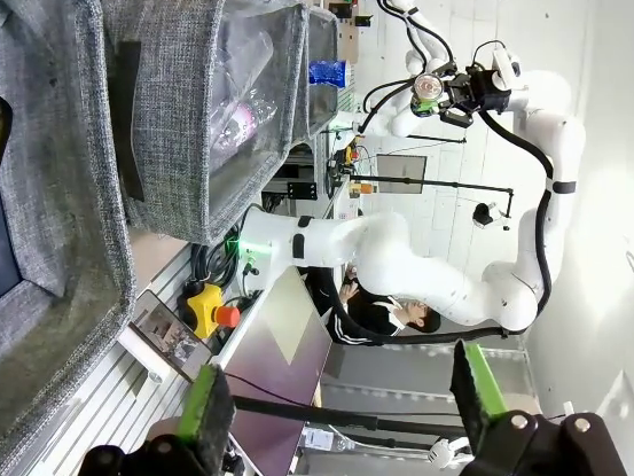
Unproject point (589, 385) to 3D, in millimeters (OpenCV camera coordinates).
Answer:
(1953, 1037, 2386)

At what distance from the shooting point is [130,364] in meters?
0.580

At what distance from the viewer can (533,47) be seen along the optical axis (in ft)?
9.268

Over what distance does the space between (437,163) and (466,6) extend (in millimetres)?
1384

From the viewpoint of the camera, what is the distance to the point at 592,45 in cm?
263.1

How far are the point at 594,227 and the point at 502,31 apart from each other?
170.5 centimetres

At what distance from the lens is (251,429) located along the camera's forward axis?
2.721 ft

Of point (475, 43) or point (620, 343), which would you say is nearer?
point (620, 343)

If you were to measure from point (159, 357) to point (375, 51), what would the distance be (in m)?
3.223

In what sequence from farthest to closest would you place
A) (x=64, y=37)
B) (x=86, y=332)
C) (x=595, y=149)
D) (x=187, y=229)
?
(x=595, y=149) > (x=187, y=229) > (x=86, y=332) > (x=64, y=37)

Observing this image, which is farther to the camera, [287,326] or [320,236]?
[287,326]

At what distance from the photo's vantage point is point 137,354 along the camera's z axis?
537mm

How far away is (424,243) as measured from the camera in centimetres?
385.2

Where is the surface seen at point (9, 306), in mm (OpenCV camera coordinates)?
(-205, 43, 221)

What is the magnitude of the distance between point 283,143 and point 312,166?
150.1cm

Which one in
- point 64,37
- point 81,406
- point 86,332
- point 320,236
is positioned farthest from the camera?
point 320,236

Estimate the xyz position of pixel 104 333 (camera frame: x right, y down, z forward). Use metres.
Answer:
(-0.135, 0.059, 0.237)

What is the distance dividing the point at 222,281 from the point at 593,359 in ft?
9.128

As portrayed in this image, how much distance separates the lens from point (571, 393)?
103.61 inches

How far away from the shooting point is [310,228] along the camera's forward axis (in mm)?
926

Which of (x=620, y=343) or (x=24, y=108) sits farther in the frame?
(x=620, y=343)

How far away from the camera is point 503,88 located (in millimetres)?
687

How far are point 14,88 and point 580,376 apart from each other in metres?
3.388
